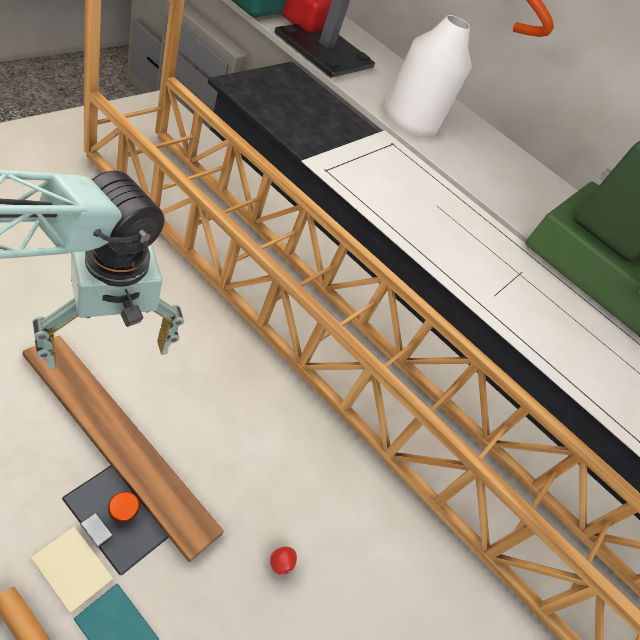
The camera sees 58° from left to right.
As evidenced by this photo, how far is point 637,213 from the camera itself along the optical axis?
1919 millimetres

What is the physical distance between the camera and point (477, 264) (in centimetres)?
201.5

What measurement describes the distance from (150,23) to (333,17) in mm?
1232

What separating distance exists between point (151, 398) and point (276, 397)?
0.304 m

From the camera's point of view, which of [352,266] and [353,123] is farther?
[353,123]

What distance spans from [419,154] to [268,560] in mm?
1757

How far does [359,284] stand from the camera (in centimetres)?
158.0

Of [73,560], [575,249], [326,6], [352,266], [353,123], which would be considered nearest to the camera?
[73,560]

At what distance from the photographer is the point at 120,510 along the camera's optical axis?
44.25 inches

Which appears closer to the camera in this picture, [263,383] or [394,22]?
[263,383]

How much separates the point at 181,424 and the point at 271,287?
389 millimetres

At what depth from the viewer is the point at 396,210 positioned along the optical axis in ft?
6.773

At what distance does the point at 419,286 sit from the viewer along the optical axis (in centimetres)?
199.8

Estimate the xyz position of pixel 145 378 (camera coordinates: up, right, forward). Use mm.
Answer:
(-139, -416, 1362)

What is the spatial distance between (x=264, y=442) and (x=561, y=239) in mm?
1362

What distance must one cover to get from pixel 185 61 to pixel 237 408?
229.4 cm

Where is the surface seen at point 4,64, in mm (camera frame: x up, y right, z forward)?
(1468, -1812, 3282)

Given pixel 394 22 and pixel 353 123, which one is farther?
pixel 394 22

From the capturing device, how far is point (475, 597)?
1282mm

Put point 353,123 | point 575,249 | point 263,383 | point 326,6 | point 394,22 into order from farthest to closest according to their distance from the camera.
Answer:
point 394,22
point 326,6
point 353,123
point 575,249
point 263,383

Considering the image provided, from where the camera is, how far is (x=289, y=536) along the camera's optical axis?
4.052 feet

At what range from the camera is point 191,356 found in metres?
1.441

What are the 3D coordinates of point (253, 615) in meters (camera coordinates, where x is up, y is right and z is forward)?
(-0.577, -0.130, 1.116)
